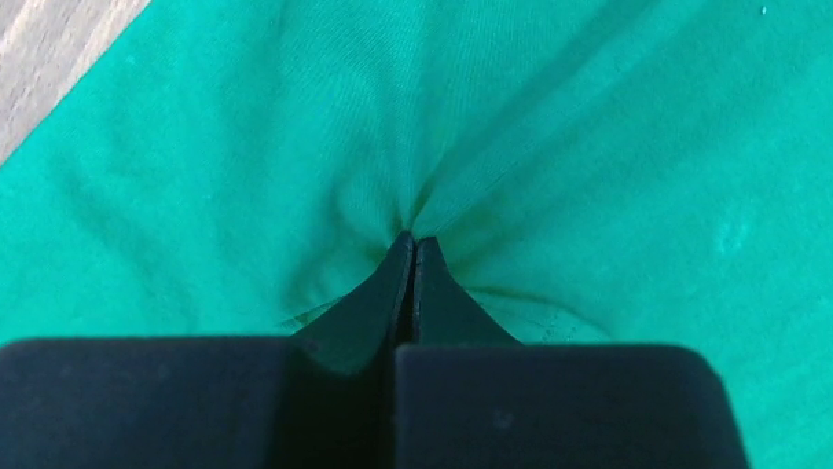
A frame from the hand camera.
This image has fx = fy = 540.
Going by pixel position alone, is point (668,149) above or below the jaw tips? Point (668,149) appears above the jaw tips in the camera image.
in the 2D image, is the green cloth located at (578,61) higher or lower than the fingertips The green cloth located at (578,61) is higher in the 2D image.
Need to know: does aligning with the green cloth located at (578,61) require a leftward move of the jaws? no
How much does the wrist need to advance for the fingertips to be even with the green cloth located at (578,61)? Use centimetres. Roughly 3.2 cm ahead of the tips.
